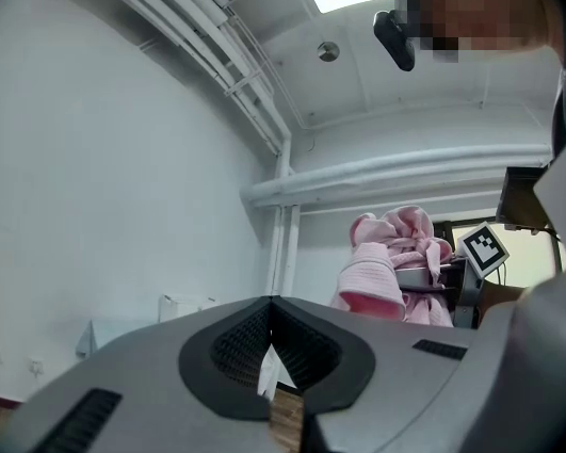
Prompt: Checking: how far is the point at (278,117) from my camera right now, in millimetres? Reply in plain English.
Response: Along the camera's viewing axis, the point at (278,117) is 1479 millimetres out.

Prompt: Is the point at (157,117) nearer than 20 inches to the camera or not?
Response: No

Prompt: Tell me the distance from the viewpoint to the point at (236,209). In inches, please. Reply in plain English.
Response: From the viewpoint of this photo, the point at (236,209) is 62.8 inches away.

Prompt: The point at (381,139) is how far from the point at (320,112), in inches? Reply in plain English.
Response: The point at (320,112) and the point at (381,139) are 34.3 inches apart.

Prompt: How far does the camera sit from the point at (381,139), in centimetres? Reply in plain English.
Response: The estimated depth of the point at (381,139) from the camera is 154.6 centimetres.

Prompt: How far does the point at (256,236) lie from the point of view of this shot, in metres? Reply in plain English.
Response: The point at (256,236) has a depth from the camera of 1.868 metres.

